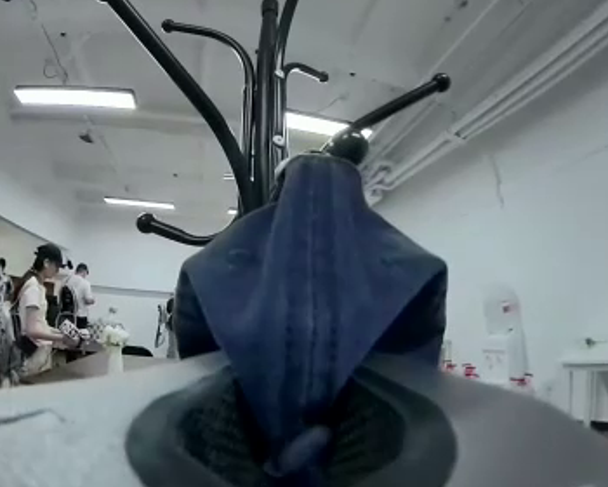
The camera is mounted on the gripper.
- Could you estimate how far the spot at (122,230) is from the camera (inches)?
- Roughly 197.1in from the viewpoint.
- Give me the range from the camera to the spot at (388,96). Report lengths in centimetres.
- The depth is 300.1cm.
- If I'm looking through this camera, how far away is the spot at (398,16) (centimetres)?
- Close to 198.5cm.
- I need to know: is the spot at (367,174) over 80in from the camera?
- Yep.
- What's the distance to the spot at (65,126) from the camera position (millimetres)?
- Estimated at 2811mm.
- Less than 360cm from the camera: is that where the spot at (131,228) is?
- Nope.
